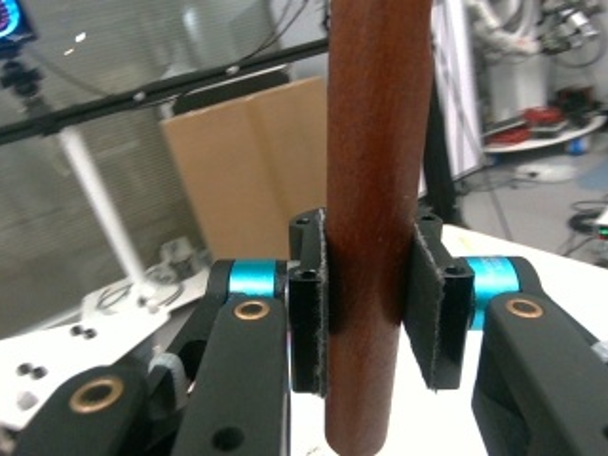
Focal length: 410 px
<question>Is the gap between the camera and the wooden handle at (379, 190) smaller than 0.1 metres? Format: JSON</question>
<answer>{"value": true}</answer>
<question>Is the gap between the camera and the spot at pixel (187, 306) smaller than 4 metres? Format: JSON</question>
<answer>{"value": true}</answer>
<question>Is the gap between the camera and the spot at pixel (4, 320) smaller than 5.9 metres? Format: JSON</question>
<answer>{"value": true}</answer>
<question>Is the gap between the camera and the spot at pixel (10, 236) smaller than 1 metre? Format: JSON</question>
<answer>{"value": false}</answer>
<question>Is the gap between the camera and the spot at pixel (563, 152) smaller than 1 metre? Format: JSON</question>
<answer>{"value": false}</answer>
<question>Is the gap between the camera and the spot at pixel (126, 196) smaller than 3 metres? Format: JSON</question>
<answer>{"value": true}</answer>
